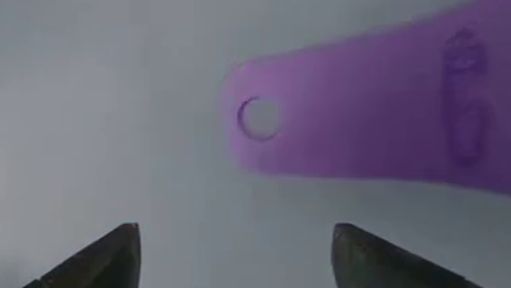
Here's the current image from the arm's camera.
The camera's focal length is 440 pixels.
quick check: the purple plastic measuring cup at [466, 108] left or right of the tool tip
Right, as far as I can tell.
